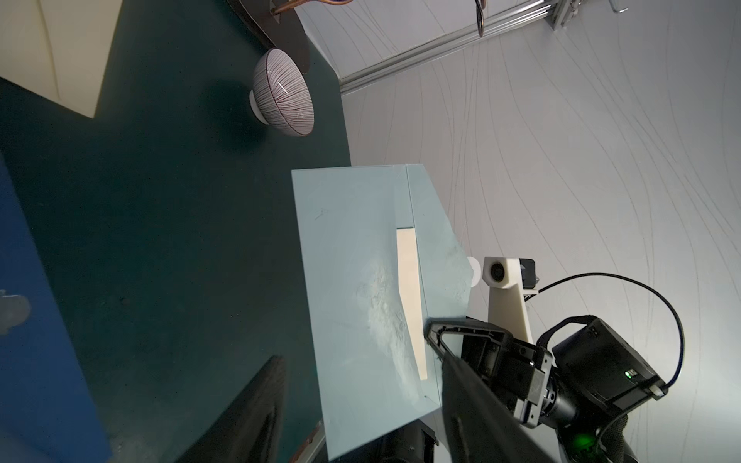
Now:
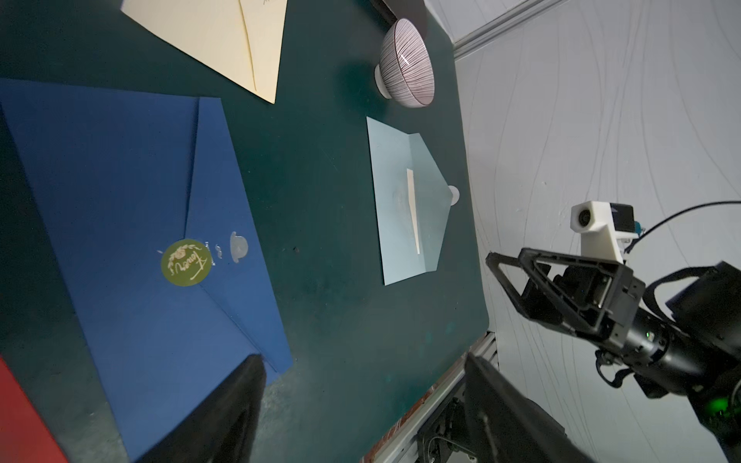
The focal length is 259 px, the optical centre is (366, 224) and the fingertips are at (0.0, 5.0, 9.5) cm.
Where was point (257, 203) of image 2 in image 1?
[56, 246]
